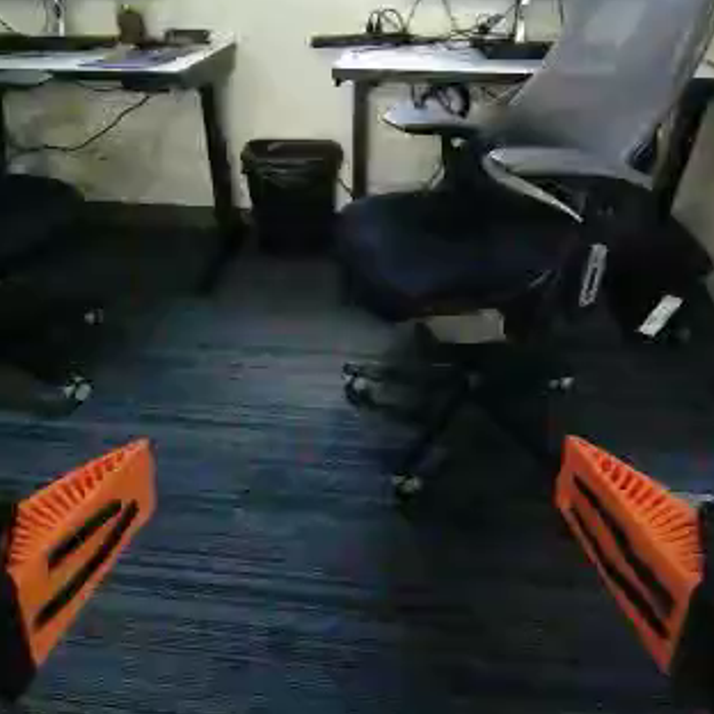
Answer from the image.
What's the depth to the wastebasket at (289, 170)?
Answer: Close to 205.8 cm.
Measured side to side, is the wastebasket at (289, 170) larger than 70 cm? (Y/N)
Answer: N
